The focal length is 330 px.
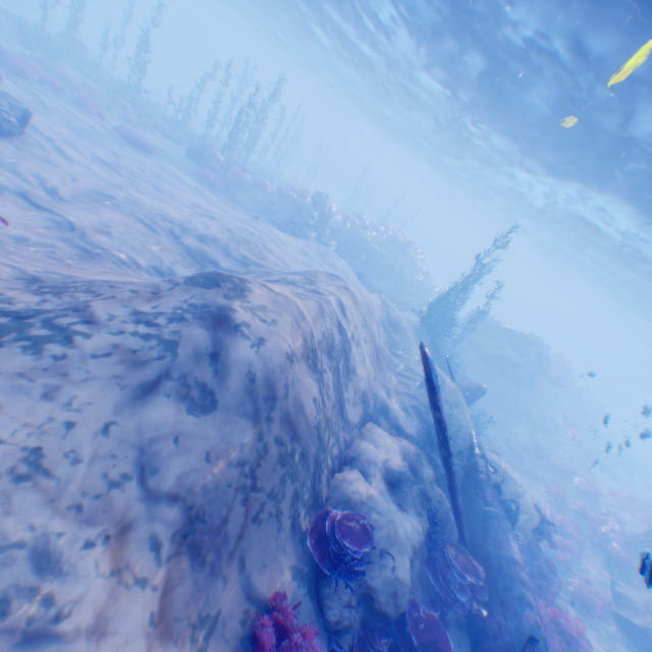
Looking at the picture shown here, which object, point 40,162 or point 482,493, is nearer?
point 482,493

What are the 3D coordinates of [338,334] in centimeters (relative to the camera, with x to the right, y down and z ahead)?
(31, 21, 786)

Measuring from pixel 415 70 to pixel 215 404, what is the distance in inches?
927

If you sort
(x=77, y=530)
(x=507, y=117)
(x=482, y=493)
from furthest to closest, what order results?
(x=507, y=117)
(x=482, y=493)
(x=77, y=530)

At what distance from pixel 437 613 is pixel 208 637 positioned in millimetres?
5943

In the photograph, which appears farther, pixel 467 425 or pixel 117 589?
pixel 467 425

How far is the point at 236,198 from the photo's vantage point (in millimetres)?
22531

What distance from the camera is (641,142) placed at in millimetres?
11945

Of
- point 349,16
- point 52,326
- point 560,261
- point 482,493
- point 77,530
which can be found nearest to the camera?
point 77,530

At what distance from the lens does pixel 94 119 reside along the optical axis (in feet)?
60.7

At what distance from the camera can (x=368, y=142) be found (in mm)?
63562

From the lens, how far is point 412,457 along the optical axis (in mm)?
9000

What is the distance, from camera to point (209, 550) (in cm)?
412

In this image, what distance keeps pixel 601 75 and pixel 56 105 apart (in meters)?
23.8

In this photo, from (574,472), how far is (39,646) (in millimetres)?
26432

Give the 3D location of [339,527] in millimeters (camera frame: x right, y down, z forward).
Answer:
(245, 3585, 5809)

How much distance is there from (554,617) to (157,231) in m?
17.5

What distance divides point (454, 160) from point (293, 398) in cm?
3430

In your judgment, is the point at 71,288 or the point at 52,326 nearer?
the point at 52,326

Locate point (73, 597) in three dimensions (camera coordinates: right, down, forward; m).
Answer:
(-2.31, 2.49, 2.99)

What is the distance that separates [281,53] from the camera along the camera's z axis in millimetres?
43375

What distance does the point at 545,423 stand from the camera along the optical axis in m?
23.4

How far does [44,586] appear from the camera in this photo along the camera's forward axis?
9.44 ft
